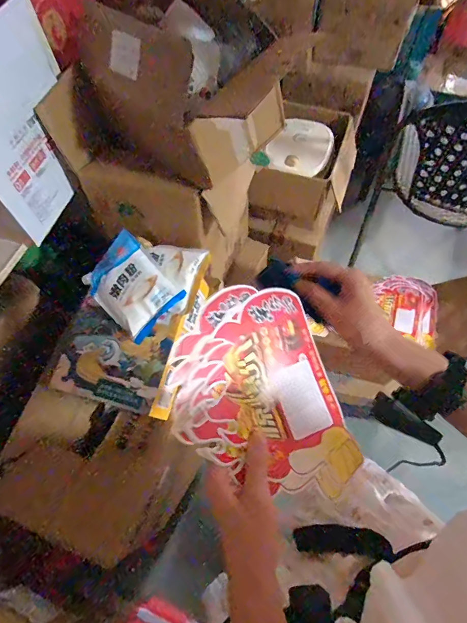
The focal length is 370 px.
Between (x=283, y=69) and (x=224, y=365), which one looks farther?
(x=283, y=69)

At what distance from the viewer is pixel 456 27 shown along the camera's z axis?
5.340ft

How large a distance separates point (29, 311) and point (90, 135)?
1.252ft

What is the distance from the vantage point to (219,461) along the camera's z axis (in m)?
0.315

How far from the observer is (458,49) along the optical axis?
1734mm

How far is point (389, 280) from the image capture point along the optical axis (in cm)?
103.4

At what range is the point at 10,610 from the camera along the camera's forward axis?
0.653m

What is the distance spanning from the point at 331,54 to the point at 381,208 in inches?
25.45

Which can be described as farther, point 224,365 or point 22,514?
point 22,514

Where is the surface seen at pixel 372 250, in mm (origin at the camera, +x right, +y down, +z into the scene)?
(697, -305, 1862)

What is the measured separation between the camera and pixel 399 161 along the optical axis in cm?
132.7

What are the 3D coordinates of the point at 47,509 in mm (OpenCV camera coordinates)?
(-369, 392, 737)

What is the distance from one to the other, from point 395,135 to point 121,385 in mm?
1192

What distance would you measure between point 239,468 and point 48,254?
0.667 meters

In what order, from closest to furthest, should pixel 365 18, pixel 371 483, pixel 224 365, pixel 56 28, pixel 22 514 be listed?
pixel 224 365 < pixel 371 483 < pixel 22 514 < pixel 56 28 < pixel 365 18

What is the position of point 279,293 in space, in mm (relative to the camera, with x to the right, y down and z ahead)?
(46, -18, 375)

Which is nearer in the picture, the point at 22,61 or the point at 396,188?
the point at 22,61

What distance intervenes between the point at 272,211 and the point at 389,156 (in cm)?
46.8

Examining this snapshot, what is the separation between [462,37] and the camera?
1.654 m

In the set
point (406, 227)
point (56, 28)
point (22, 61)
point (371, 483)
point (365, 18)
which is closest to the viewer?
point (371, 483)

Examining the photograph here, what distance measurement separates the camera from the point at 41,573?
70.0cm

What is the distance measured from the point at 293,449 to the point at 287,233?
1134 millimetres

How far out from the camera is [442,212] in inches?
46.71
